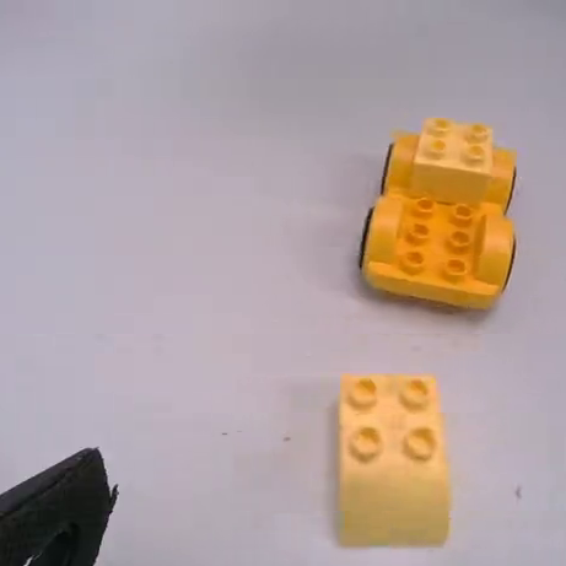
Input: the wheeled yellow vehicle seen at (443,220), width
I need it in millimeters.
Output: 56
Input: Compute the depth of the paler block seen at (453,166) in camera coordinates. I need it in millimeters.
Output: 200
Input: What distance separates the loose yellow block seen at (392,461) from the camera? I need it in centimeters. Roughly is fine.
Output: 15
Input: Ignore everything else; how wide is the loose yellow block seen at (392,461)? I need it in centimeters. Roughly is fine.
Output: 3
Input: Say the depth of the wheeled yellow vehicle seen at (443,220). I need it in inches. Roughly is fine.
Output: 8
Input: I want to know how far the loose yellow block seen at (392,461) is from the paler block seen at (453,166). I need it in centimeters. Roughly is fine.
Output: 12
